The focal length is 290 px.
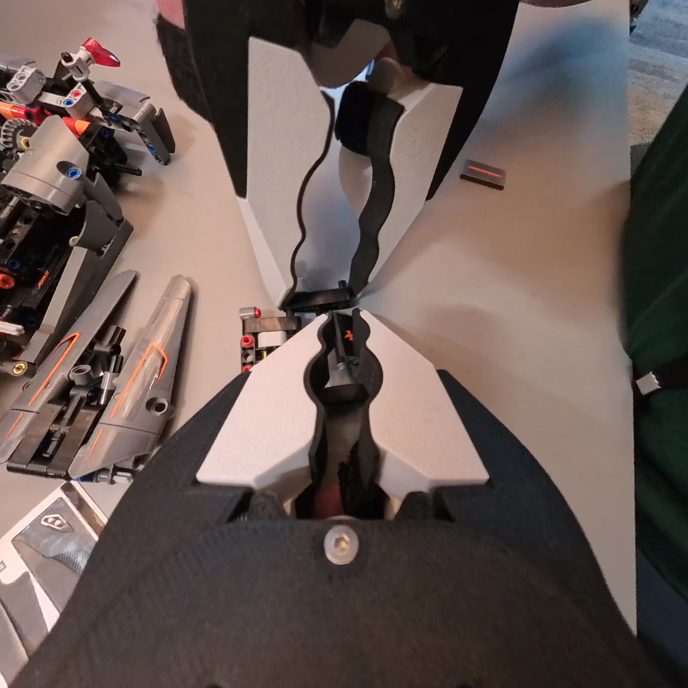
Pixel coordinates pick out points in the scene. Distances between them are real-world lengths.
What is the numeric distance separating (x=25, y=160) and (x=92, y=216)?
0.030m

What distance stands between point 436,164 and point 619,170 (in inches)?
8.38

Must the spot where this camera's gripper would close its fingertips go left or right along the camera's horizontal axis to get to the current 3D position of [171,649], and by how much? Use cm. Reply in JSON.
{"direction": "left", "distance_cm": 2.3}

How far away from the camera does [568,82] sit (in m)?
0.252

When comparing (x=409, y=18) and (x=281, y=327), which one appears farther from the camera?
(x=281, y=327)

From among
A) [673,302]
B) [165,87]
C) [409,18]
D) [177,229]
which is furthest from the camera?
[165,87]

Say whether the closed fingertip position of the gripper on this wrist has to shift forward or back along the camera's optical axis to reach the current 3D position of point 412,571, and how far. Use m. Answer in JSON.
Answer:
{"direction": "back", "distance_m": 0.106}

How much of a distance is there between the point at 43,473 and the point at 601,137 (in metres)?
0.413

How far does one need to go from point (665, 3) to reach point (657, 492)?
3.054 m

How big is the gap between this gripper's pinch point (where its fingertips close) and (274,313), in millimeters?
45

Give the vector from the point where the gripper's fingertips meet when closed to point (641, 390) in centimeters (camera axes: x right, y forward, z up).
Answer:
(16.5, 0.9, -4.1)

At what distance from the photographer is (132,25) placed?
244 mm

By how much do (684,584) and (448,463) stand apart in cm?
24.2

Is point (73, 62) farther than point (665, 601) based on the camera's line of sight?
No

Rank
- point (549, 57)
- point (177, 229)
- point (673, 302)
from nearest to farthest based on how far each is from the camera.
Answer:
point (673, 302) → point (177, 229) → point (549, 57)

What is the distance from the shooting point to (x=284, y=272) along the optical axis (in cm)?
12.7

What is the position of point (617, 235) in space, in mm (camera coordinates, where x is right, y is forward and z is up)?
(192, 202, 76)

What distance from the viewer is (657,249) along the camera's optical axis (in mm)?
162

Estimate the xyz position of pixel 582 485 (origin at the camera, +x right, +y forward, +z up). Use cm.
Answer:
(12.3, 14.9, -7.3)

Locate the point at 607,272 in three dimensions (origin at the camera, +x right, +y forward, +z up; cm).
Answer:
(17.6, 19.2, 4.8)

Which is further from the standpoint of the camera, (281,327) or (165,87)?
(165,87)

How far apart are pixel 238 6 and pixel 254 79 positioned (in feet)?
0.042

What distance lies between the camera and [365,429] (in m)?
0.075

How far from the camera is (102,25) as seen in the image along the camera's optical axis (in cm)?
24.2

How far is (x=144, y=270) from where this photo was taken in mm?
174

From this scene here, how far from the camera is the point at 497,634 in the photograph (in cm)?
4.0

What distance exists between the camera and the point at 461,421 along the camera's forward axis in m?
0.076
